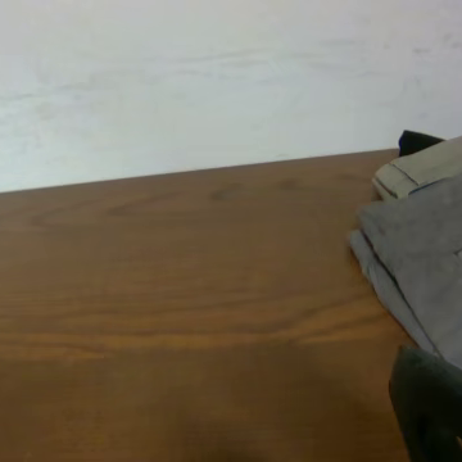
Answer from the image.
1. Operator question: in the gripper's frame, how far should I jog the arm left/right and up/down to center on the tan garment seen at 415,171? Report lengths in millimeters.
Right: 244 mm; down: 55 mm.
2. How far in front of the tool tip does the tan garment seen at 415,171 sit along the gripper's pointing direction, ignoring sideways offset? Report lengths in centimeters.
35.5 cm.
